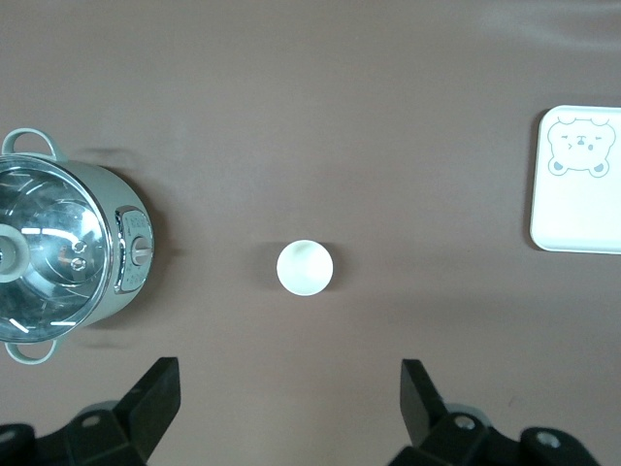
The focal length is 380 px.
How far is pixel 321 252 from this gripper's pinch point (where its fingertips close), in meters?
0.361

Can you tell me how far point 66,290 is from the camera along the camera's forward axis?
1.751 feet

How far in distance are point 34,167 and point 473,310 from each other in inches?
25.81

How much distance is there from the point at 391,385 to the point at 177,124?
0.543 metres

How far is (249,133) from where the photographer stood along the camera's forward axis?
23.23 inches

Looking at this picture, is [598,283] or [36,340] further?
[598,283]

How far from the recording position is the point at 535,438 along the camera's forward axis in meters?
0.098

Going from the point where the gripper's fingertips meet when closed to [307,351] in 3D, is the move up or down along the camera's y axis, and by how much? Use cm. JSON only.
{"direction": "down", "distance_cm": 12.5}

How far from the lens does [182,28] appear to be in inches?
22.89

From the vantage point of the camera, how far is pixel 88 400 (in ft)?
2.063

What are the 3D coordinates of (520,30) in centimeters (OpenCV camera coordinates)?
(31.6, -31.6, 56.9)

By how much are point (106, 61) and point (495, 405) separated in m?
0.834

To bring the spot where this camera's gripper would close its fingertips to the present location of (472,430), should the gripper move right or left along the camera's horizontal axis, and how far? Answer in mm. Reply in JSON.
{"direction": "right", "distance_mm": 53}

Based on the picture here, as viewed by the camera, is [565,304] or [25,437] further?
[565,304]

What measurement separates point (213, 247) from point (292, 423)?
1.051ft

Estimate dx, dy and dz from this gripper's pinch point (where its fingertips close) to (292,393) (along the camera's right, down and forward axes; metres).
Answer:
(-0.024, 0.196, 0.454)

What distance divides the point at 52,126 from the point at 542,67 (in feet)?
2.541

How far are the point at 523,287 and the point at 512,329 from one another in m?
0.070

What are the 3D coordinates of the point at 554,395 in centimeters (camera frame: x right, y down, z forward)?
(39.2, 25.8, 60.7)

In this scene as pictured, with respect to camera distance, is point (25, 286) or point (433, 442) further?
point (25, 286)

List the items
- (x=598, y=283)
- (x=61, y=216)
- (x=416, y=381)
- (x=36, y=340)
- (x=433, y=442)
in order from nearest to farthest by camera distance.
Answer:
(x=433, y=442) → (x=416, y=381) → (x=36, y=340) → (x=61, y=216) → (x=598, y=283)

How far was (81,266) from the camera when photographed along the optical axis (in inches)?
20.87

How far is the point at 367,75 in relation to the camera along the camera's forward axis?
1.901 ft

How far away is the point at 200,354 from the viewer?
61.8 centimetres

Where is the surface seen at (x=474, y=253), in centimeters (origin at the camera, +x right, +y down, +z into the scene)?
(25.6, 2.6, 59.5)

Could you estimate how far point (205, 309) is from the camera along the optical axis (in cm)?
61.2

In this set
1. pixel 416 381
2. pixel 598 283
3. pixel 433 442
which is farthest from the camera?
pixel 598 283
